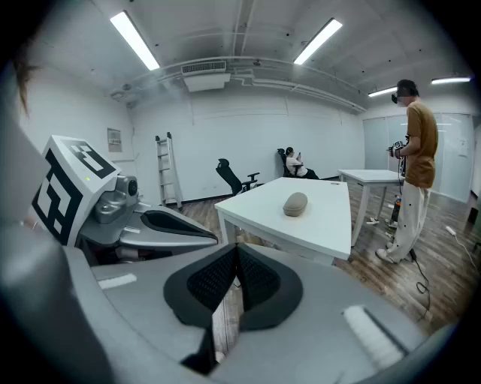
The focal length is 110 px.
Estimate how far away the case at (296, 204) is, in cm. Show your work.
Physical span ≈ 7.5 cm
Opposite edges: (286, 200), (304, 208)
Span in pixels = √((304 − 286)² + (208 − 200)²) = 20 px
Depth = focal length × physical span / span in pixels = 110 × 7.5 / 20 = 41.2 cm
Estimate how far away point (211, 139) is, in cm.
260.3
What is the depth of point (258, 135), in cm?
271.5
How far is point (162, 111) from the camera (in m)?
2.256
